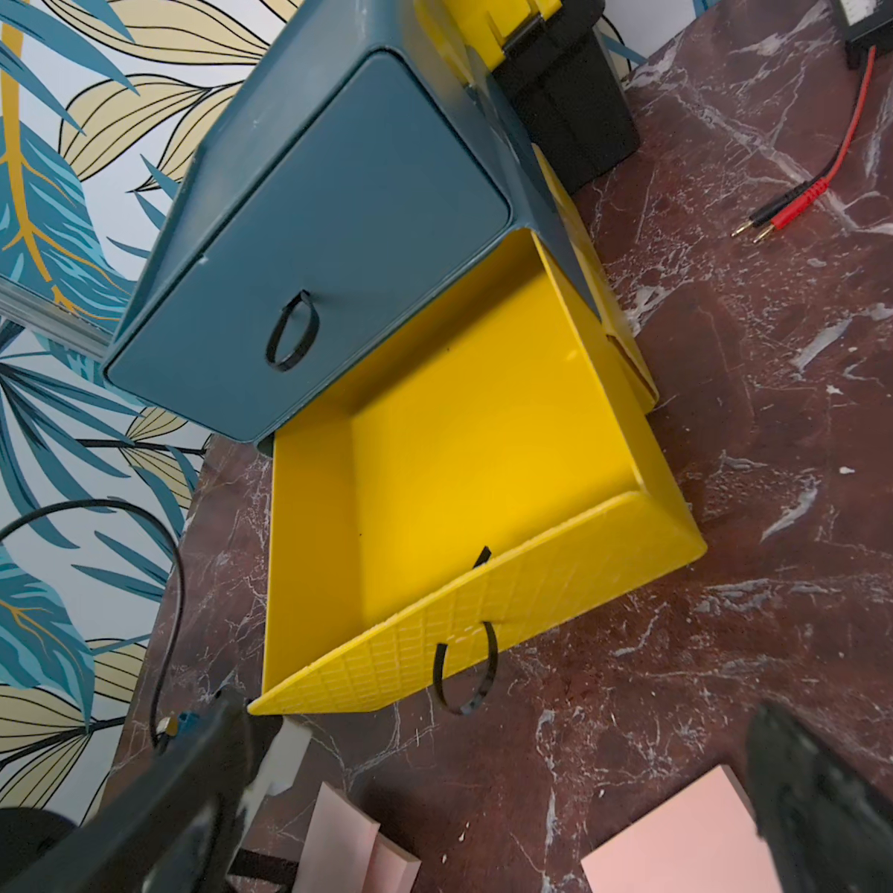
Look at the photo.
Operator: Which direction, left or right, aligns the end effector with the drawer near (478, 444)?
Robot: Left
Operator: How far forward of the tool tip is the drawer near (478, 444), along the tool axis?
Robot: Around 18.1 centimeters
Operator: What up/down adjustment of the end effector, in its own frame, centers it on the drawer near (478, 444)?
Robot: Down: 3.7 centimeters
